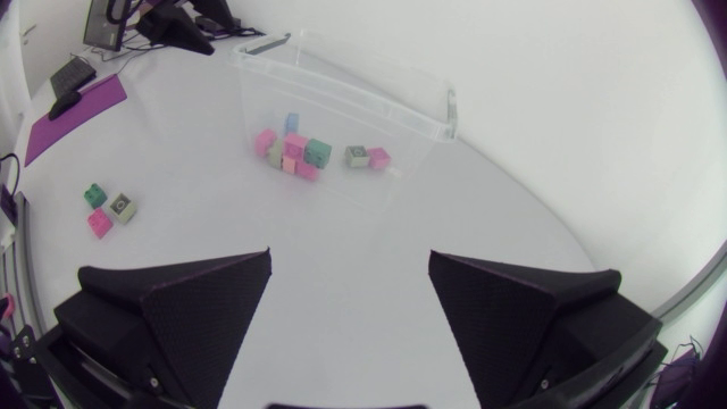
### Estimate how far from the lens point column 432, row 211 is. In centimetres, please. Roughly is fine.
About 41 cm.

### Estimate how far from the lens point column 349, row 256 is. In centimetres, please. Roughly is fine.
About 32 cm.

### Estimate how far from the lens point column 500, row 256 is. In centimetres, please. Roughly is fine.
About 38 cm.

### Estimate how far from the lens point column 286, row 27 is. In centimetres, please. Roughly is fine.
About 75 cm.

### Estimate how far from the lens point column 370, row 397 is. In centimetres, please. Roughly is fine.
About 21 cm.

